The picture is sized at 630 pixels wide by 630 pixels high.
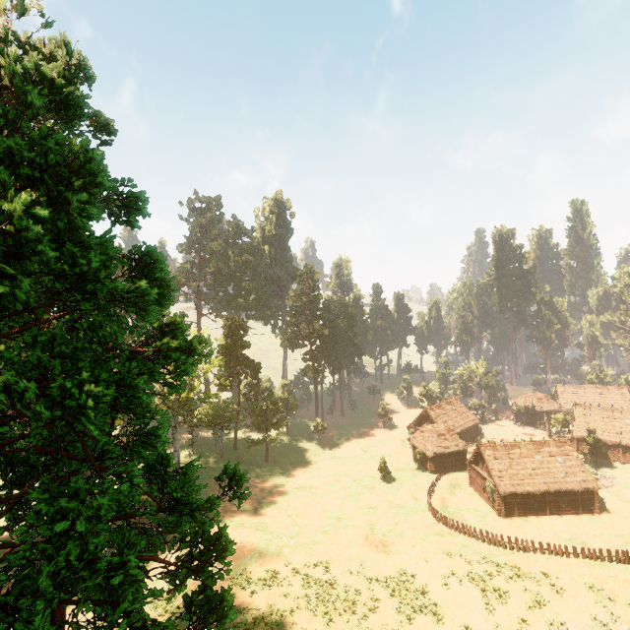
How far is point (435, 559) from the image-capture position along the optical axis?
29781 millimetres

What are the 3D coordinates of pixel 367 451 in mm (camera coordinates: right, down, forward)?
(9927, 25698, 59375)

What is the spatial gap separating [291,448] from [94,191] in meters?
60.2

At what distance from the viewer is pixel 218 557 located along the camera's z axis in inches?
290

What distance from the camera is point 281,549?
33.4 m

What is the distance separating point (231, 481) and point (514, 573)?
3046 centimetres

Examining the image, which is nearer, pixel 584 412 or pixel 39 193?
pixel 39 193

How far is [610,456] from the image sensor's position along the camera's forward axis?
168ft

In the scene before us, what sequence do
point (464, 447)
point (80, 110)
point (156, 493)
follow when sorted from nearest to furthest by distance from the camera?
point (80, 110)
point (156, 493)
point (464, 447)

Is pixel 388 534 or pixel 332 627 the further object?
pixel 388 534

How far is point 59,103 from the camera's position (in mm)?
7379

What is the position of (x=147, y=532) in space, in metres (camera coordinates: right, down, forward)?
(-6.80, 8.80, 12.77)

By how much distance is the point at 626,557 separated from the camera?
89.6ft

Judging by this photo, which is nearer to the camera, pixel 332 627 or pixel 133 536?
pixel 133 536

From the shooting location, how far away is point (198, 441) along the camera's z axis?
2450 inches

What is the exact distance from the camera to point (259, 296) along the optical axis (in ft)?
247

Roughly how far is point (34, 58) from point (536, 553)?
44.7m

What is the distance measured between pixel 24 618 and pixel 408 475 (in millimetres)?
51598

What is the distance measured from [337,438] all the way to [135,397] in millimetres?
64408

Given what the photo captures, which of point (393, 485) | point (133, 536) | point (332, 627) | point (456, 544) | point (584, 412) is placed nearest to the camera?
point (133, 536)

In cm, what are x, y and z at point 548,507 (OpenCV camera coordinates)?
(2934, 2415, 3953)

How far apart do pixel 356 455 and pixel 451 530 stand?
80.6 ft

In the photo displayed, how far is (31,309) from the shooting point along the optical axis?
7332 millimetres
